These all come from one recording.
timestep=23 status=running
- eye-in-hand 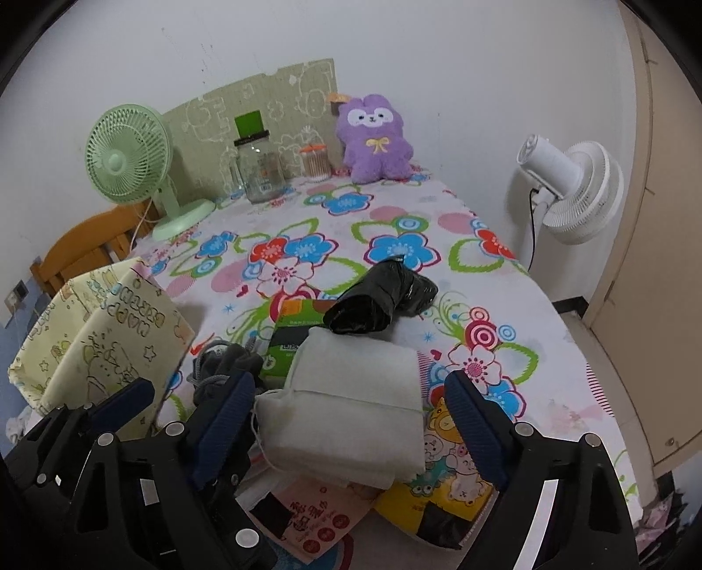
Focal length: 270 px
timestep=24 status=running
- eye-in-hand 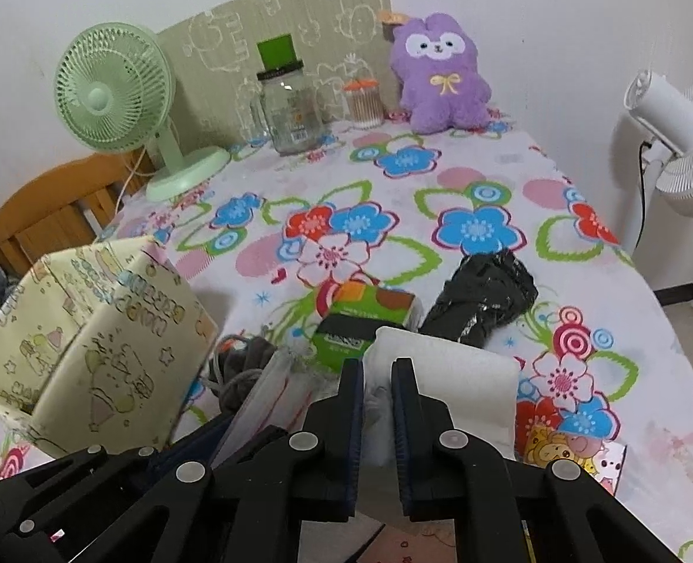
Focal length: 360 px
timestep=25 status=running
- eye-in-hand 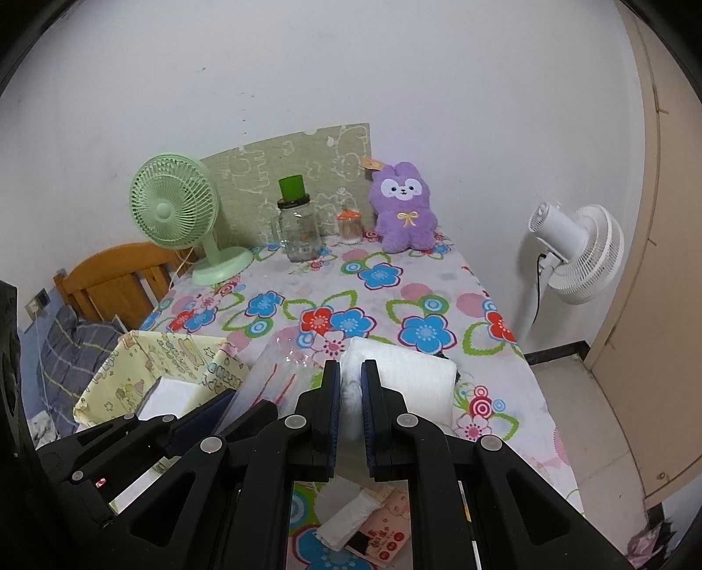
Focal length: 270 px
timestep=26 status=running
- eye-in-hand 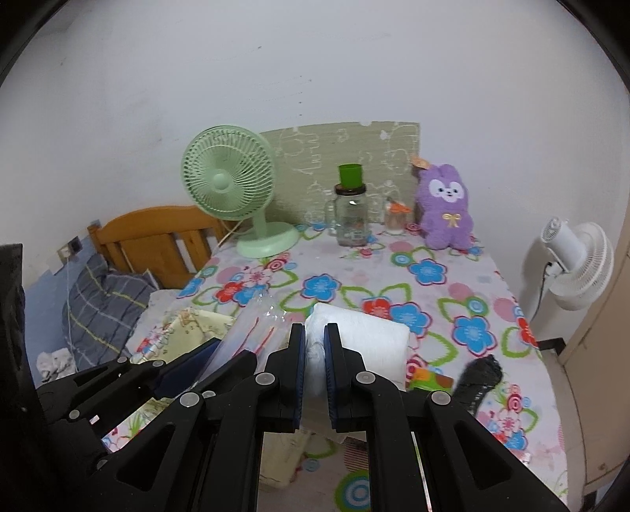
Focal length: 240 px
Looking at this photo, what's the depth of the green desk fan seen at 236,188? 450 mm
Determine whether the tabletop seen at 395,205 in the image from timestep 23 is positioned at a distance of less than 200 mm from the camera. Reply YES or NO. NO
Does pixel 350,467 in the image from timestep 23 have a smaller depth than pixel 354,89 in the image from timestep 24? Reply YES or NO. YES
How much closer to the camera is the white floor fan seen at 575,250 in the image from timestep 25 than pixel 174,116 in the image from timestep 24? 136 mm
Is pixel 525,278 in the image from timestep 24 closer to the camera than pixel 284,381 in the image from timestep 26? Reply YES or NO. NO
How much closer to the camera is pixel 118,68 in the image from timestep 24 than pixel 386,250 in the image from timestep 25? 214 mm
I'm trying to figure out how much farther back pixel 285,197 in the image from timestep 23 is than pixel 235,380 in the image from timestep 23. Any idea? 402 mm
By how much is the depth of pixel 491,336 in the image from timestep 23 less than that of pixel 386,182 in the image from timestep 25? 378 mm
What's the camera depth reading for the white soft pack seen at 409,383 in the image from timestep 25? 134 mm
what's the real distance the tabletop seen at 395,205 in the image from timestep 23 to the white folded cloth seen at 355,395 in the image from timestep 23 329 mm
